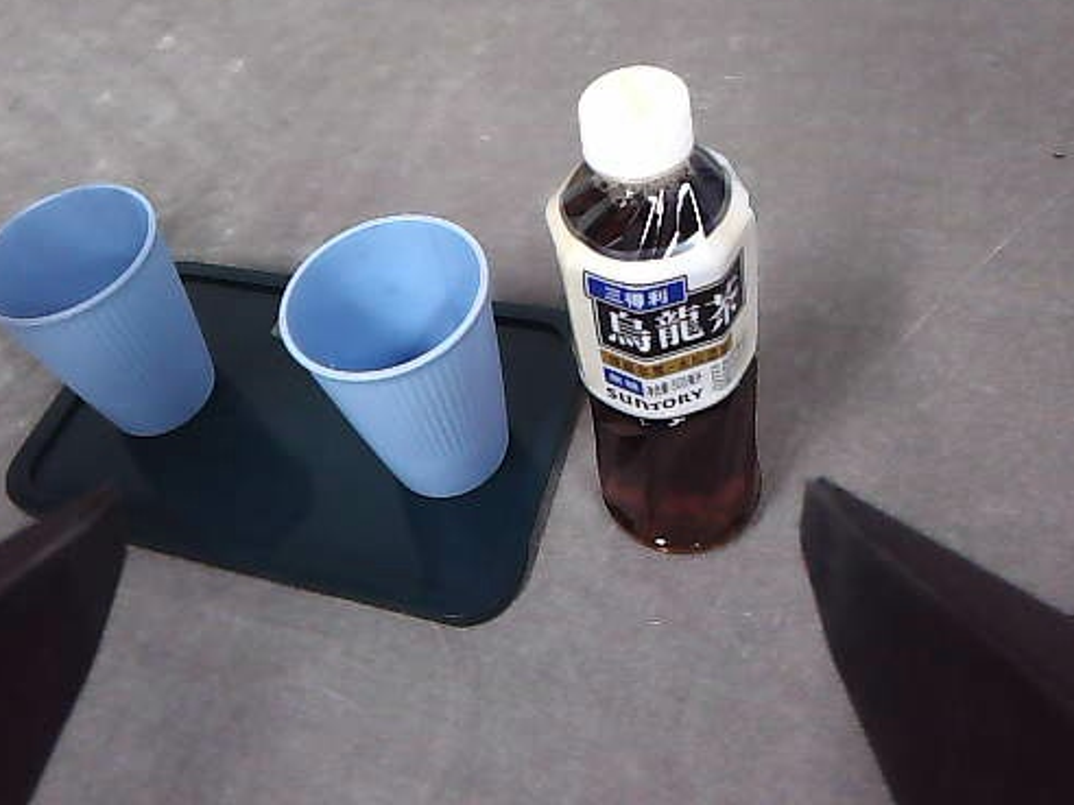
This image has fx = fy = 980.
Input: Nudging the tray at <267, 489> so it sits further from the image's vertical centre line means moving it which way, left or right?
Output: left
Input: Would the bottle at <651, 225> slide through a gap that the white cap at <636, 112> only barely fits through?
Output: no
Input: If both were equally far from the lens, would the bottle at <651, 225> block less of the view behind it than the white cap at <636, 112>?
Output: no
